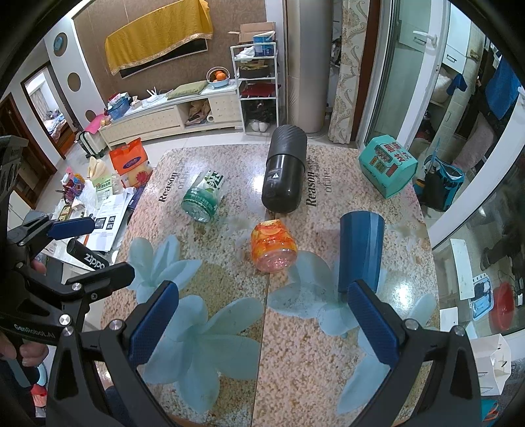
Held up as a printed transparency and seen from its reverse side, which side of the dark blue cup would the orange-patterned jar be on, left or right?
Right.
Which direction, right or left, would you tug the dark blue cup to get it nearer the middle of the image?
Left.
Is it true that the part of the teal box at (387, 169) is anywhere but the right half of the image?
No.
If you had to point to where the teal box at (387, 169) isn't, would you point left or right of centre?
Left.
